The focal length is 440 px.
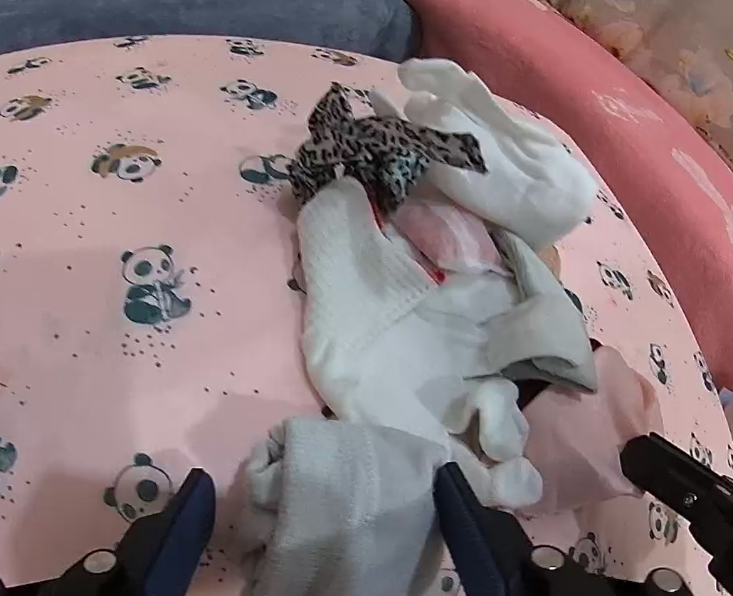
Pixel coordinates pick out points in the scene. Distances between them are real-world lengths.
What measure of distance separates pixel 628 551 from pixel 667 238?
1.240 ft

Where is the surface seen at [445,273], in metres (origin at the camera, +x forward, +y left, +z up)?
(0.167, -0.031, 0.010)

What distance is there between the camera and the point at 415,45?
0.598m

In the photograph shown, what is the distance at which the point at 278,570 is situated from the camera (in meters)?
0.095

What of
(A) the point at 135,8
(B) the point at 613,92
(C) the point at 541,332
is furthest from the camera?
(B) the point at 613,92

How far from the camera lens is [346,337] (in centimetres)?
15.7

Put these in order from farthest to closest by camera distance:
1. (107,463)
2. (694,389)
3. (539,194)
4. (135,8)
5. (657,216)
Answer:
(657,216)
(135,8)
(694,389)
(539,194)
(107,463)

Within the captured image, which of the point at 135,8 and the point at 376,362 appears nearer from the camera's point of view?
the point at 376,362

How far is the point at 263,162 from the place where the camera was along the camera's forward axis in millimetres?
206

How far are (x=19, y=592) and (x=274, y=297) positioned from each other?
13.1 cm

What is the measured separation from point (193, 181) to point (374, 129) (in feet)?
0.290

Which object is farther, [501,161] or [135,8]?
[135,8]

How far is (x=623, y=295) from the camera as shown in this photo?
269 mm

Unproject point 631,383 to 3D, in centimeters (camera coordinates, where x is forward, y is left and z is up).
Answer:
(15.6, -11.1, -3.1)

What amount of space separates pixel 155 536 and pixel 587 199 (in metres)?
0.187

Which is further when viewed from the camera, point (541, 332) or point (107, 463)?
point (541, 332)

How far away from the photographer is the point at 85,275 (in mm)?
140

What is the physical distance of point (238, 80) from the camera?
0.246 metres

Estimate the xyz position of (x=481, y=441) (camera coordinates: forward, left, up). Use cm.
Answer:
(14.4, -4.1, -4.9)

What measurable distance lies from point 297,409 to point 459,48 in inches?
22.57

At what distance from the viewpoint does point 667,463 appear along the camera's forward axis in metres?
0.124

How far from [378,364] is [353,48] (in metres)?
0.540

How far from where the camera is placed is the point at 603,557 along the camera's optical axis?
0.151 meters
